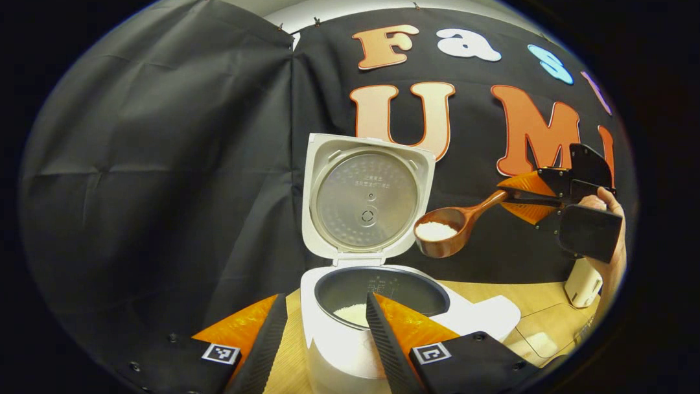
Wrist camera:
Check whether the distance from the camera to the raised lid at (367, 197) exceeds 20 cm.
Yep.
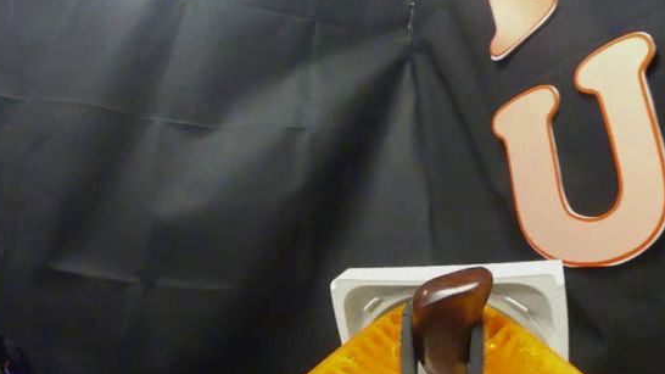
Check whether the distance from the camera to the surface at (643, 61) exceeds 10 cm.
Yep.
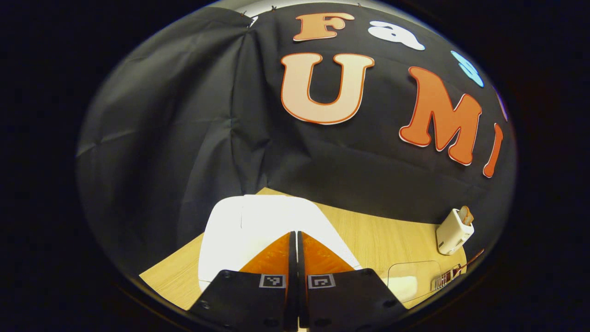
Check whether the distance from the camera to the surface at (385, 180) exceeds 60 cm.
Nope.
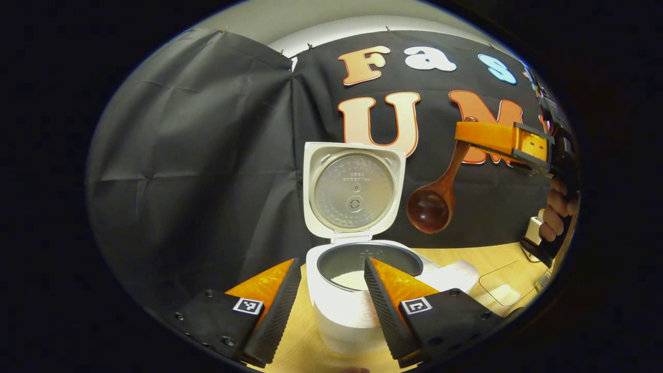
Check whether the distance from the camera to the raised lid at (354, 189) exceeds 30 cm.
Yep.
